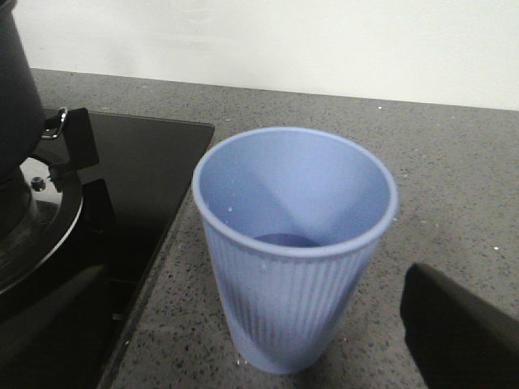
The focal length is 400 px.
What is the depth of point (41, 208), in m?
0.278
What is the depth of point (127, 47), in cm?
45.6
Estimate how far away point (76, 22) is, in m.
0.442
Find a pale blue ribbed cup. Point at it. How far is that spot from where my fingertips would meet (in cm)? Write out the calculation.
Where the fingertips would meet: at (264, 293), depth ≈ 11.7 cm
Pale blue ribbed cup: at (293, 252), depth ≈ 13.4 cm
Forward = object depth − fingertip depth = 13.4 − 11.7 = 1.7 cm
Right of the fingertips ≈ 1.0 cm
Down from the fingertips ≈ -0.9 cm
Straight-line distance = √(forward² + right² + down²) = √(1.7² + 1.0² + (-0.9)²) = 2.2 cm
